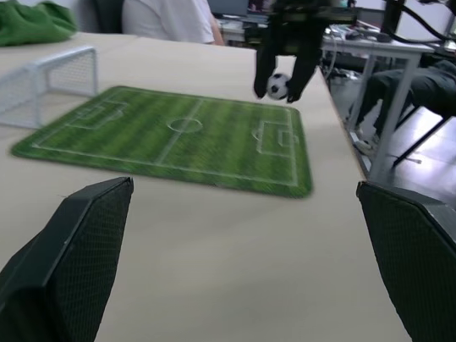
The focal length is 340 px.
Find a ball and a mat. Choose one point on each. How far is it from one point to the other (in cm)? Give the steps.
Ball: pixel (278, 86), depth: about 32.7 cm
Mat: pixel (180, 130), depth: about 31.2 cm
Offset in the image plane: about 10.4 cm
Depth offset = 32.7 - 31.2 = 1.5 cm
Straight-line distance = sqrt(offset in the image plane^2 + depth offset^2) = sqrt(10.4^2 + 1.5^2) = 10.5 cm
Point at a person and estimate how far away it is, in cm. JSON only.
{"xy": [171, 4], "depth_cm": 113.0}
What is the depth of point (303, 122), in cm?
35.9
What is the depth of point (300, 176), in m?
0.254
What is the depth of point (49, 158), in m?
0.249
